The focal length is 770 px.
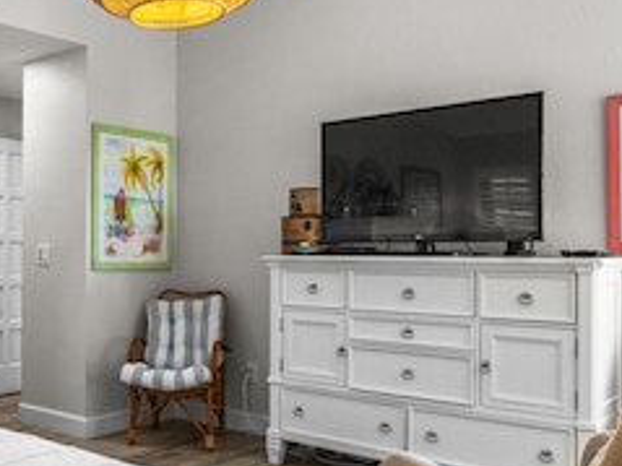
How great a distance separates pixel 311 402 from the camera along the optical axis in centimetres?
400

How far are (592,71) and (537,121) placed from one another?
351mm

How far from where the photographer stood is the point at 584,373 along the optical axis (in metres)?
3.43

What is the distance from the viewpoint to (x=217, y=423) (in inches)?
183

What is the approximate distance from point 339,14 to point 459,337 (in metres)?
1.92

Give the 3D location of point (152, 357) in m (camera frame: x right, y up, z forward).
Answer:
(-0.92, -0.72, 4.35)

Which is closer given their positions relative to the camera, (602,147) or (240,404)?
(602,147)

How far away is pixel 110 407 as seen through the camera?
4493mm

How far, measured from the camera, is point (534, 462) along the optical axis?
11.5 feet

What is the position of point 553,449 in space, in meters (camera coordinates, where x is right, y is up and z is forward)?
(0.91, -0.87, 3.47)

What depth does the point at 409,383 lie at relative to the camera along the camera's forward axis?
3.76m

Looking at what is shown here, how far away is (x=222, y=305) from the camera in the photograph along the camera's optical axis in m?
4.62

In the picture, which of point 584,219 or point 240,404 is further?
point 240,404

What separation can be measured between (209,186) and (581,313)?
2.27 m

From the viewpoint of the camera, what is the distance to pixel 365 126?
13.6 ft

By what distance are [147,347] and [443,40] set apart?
2297mm

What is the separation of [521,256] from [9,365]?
3.68 meters

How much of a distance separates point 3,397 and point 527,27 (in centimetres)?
413

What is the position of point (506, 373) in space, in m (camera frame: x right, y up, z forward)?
(0.76, -0.59, 3.57)

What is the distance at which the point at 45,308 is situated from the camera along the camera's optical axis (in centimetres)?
451
